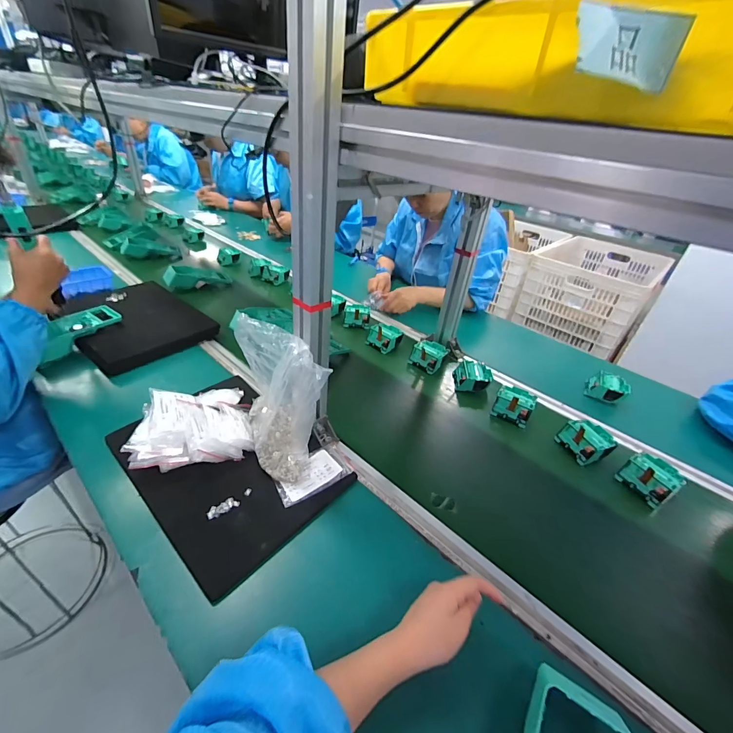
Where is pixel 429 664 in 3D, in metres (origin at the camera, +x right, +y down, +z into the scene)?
(0.061, 0.289, 0.342)

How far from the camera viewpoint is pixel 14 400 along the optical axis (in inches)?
24.54

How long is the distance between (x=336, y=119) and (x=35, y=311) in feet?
2.176

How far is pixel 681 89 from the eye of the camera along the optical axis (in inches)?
10.78

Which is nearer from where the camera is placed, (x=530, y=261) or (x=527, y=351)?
(x=527, y=351)

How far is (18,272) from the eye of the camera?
649 mm

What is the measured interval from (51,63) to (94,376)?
3.357 feet

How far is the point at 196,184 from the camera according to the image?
2.365 meters

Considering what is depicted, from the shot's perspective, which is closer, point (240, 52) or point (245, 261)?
point (240, 52)

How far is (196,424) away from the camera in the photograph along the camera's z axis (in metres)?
0.546

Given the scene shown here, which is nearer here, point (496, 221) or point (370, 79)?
point (370, 79)

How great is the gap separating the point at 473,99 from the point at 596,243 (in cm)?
172.4

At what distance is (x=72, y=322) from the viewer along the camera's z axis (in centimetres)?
78.9

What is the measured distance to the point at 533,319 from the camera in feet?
5.188

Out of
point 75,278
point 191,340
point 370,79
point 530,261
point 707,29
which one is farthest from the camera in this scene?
point 530,261

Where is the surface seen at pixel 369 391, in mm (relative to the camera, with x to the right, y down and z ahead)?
(7, 56, 807)

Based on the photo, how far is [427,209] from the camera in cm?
102.6

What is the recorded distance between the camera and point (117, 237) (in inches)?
50.56

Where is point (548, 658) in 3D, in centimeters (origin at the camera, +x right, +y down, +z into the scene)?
(20.2, 32.4, 39.1)

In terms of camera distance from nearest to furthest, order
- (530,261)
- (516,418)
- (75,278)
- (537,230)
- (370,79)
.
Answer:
(370,79) < (516,418) < (75,278) < (530,261) < (537,230)

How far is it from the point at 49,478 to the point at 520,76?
1.107m

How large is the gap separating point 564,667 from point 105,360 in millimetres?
891

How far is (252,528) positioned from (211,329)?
513 mm
